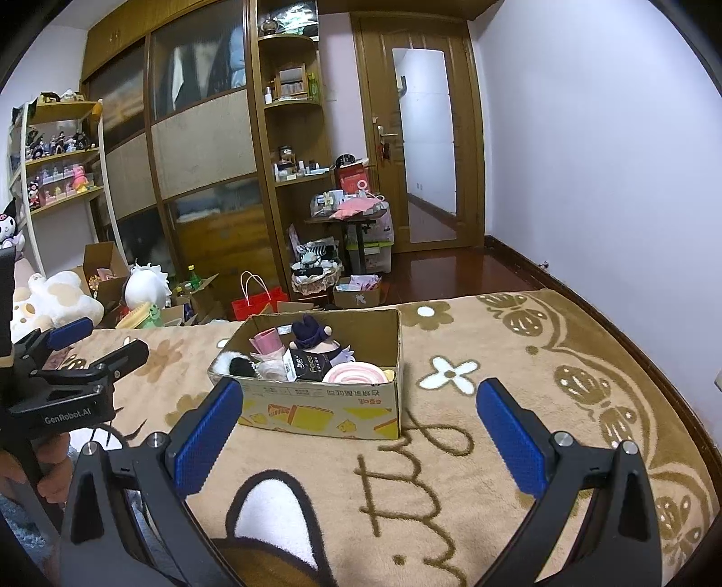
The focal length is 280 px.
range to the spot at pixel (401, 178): 189.0 cm
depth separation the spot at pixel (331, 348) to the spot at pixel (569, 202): 70.9 cm
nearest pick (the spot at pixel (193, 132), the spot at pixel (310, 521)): the spot at pixel (310, 521)
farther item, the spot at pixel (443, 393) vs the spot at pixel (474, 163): the spot at pixel (474, 163)
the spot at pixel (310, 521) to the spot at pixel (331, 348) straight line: 24.4 cm
